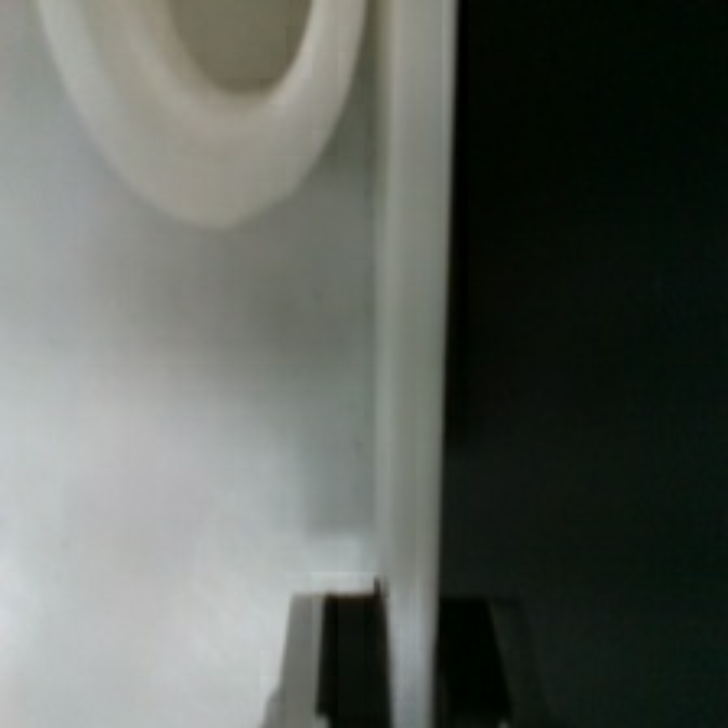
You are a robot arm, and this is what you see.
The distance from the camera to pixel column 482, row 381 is 4.1 inches.
